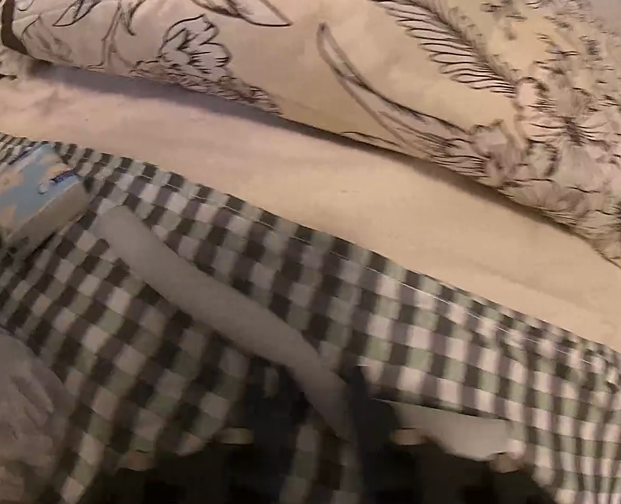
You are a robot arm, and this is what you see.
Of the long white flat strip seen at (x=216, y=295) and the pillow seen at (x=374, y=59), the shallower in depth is the long white flat strip.
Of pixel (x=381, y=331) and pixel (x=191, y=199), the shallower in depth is pixel (x=381, y=331).
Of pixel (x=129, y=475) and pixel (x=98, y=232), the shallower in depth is pixel (x=129, y=475).
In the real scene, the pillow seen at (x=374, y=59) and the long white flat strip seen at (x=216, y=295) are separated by 141 mm, point to point.
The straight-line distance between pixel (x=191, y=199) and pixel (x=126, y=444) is 118 mm.
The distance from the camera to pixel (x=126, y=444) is 85 mm.
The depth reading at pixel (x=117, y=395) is 95 mm.
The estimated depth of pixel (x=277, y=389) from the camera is 111 mm.
